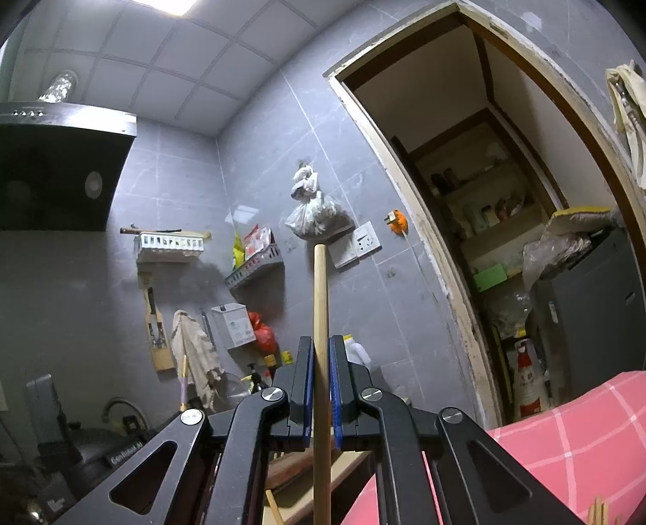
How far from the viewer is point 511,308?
1472mm

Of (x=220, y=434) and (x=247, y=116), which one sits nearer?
(x=220, y=434)

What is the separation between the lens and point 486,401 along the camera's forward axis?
559mm

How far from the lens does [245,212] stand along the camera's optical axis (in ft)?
3.830

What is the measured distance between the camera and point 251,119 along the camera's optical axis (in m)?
1.196

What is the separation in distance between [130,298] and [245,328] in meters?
0.445

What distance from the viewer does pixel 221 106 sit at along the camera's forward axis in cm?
121.6

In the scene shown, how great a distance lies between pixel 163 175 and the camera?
3.296 feet

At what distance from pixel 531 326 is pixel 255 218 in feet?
5.458

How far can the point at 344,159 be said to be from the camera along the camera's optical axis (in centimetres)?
86.0

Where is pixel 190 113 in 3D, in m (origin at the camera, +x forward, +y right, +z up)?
(1.162, -0.739, 0.857)

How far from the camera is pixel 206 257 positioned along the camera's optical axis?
102.3 centimetres

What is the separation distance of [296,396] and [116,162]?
0.746 m

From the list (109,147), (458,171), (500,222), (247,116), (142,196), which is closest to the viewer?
(109,147)

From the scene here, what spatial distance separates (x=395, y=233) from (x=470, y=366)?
1.469 ft

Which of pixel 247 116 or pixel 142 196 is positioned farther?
pixel 247 116

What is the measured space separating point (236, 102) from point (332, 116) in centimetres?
71.7

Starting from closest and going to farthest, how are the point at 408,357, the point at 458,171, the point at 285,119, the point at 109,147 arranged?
the point at 109,147
the point at 408,357
the point at 285,119
the point at 458,171

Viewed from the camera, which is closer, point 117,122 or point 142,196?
point 117,122

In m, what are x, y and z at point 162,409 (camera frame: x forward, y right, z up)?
(0.606, -0.503, -0.453)

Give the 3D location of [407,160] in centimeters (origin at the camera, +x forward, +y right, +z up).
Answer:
(153.2, 54.5, 65.8)

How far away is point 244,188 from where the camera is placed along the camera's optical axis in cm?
118.1

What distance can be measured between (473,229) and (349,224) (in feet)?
4.520
